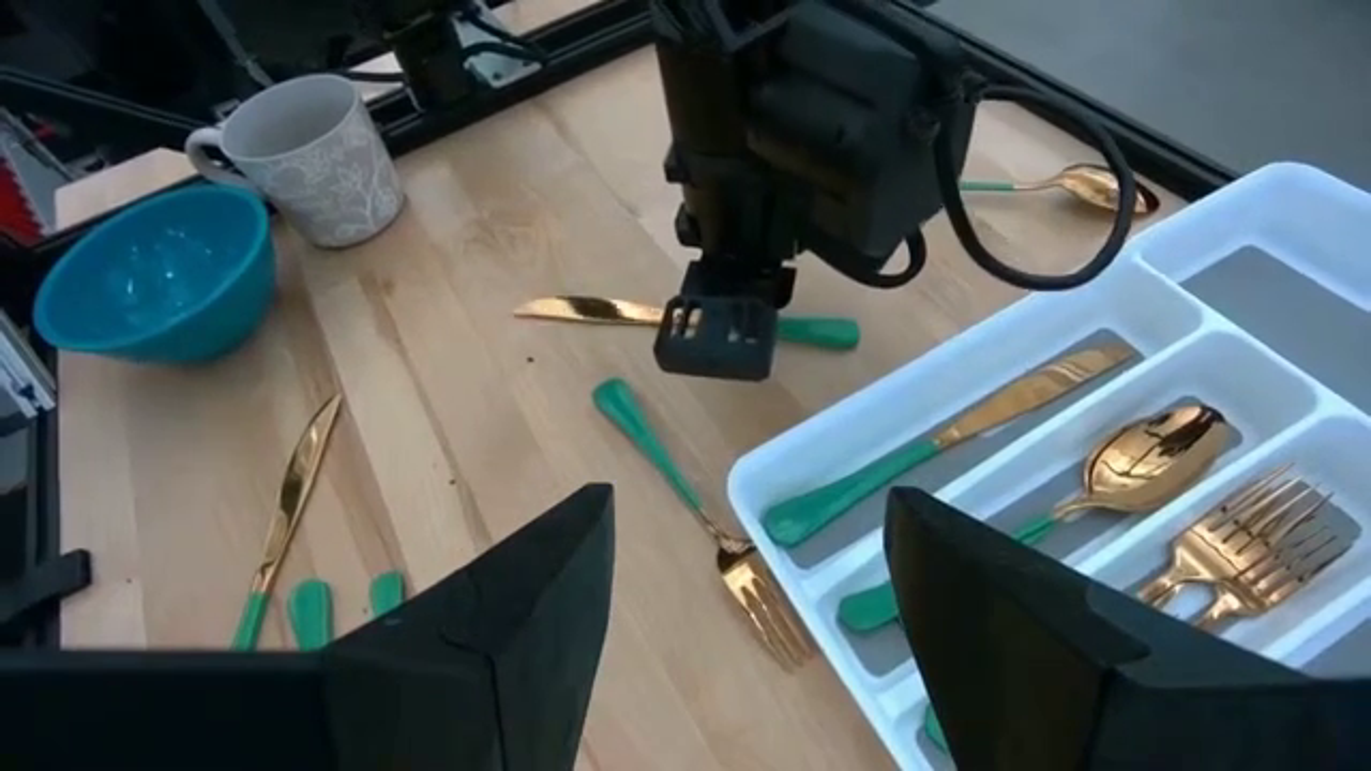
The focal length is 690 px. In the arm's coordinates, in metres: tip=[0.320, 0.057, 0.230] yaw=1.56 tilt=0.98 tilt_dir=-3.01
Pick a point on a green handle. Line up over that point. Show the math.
Green handle: pixel (825, 333)
Where the gripper would land: (822, 738)
Gap right in the picture ≈ 0.026 m
Gap up in the picture ≈ 0.226 m
Picture right, in the arm's axes = (cos(yaw), sin(yaw)) = (cos(1.56), sin(1.56)) = (0.011, 1.000)
Picture up, in the arm's axes = (-sin(yaw), cos(yaw)) = (-1.000, 0.011)
Move = gap right × picture right + gap up × picture up = 0.026 × (0.011, 1.000) + 0.226 × (-1.000, 0.011) = (-0.226, 0.028) m
New position = tip + move = (0.320, 0.057) + (-0.226, 0.028) = (0.094, 0.085) m
Length of the move = √((-0.226)² + 0.028²) = 0.228 m
Lined up before the move (within 0.02 m)? 0.228 ≥ 0.02, so no
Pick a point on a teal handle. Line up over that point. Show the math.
Teal handle: pixel (797, 517)
Where the gripper would land: (822, 738)
Gap right in the picture ≈ -0.002 m
Gap up in the picture ≈ 0.100 m
Picture right, in the arm's axes = (cos(yaw), sin(yaw)) = (cos(1.56), sin(1.56)) = (0.011, 1.000)
Picture up, in the arm's axes = (-sin(yaw), cos(yaw)) = (-1.000, 0.011)
Move = gap right × picture right + gap up × picture up = -0.002 × (0.011, 1.000) + 0.100 × (-1.000, 0.011) = (-0.100, -0.001) m
New position = tip + move = (0.320, 0.057) + (-0.100, -0.001) = (0.220, 0.056) m
Length of the move = √((-0.100)² + (-0.001)²) = 0.100 m
Lined up before the move (within 0.02 m)? 0.100 ≥ 0.02, so no
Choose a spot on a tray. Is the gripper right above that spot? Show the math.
Tray: pixel (1230, 296)
Where the gripper would land: (822, 738)
Gap right in the picture ≈ 0.258 m
Gap up in the picture ≈ 0.225 m
Picture right, in the arm's axes = (cos(yaw), sin(yaw)) = (cos(1.56), sin(1.56)) = (0.011, 1.000)
Picture up, in the arm's axes = (-sin(yaw), cos(yaw)) = (-1.000, 0.011)
Move = gap right × picture right + gap up × picture up = 0.258 × (0.011, 1.000) + 0.225 × (-1.000, 0.011) = (-0.222, 0.260) m
New position = tip + move = (0.320, 0.057) + (-0.222, 0.260) = (0.098, 0.317) m
Length of the move = √((-0.222)² + 0.260²) = 0.342 m
Lined up (within 0.02 m)? 0.342 ≥ 0.02, so no
